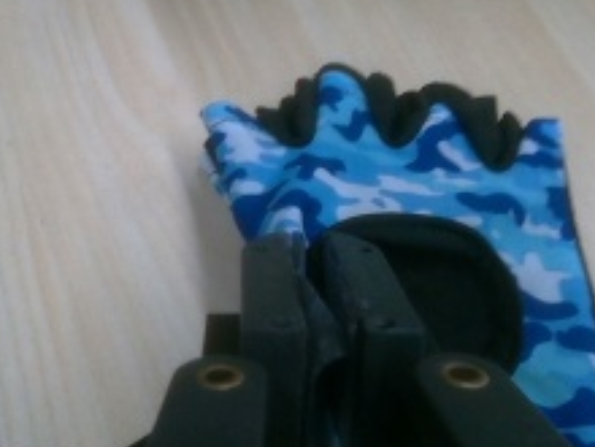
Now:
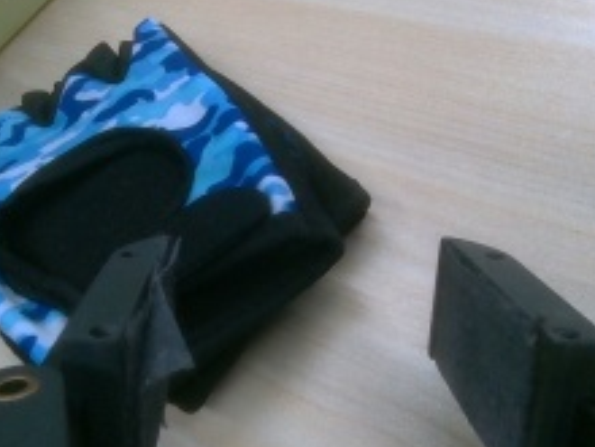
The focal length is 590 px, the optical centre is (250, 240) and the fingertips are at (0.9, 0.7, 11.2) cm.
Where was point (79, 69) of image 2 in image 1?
[454, 106]
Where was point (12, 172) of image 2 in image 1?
[340, 183]
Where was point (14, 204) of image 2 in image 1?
[336, 240]
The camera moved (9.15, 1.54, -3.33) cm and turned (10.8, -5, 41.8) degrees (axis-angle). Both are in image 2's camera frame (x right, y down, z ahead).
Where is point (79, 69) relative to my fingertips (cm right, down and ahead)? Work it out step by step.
Same point in image 1: (454, 106)
Lens distortion: small
Corrected for the turn = (454, 106) rotated by (-10.8, 5, -41.8) degrees = (396, 92)
Disparity in x = 396 - 79 = 317 px
Pixels from centre = 396 - 250 = 146 px
Depth = (focal length × move right - pixels from centre × move ahead) / disparity = (590 × 9.15 - 146 × (-3.33)) / 317 = (5398.5 - (-486.18)) / 317 = 5884.68 / 317 = 18.6 cm
Right of the camera = (x - centre x) × depth / focal length = (79 - 250) × 18.6 / 590 = -5.4 cm
Down from the camera = (y - centre y) × depth / focal length = (69 - 240) × 18.6 / 590 = -5.4 cm
Offset = (right, down, depth) - fingertips = (-5.4, -5.4, 18.6) - (0.9, 0.7, 11.2) = (-6.3, -6.1, 7.4) cm
Between the fingers? no
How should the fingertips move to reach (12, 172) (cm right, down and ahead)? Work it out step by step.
Same point in image 1: (340, 183)
Lens distortion: small
Corrected for the turn = (340, 183) rotated by (-10.8, 5, -41.8) degrees = (365, 221)
Disparity in x = 365 - 12 = 353 px
Pixels from centre = 365 - 250 = 115 px
Depth = (focal length × move right - pixels from centre × move ahead) / disparity = (590 × 9.15 - 115 × (-3.33)) / 353 = (5398.5 - (-382.95)) / 353 = 5781.45 / 353 = 16.4 cm
Right of the camera = (x - centre x) × depth / focal length = (12 - 250) × 16.4 / 590 = -6.6 cm
Down from the camera = (y - centre y) × depth / focal length = (172 - 240) × 16.4 / 590 = -1.9 cm
Offset = (right, down, depth) - fingertips = (-6.6, -1.9, 16.4) - (0.9, 0.7, 11.2) = (-7.5, -2.6, 5.2) cm
Between the fingers? no
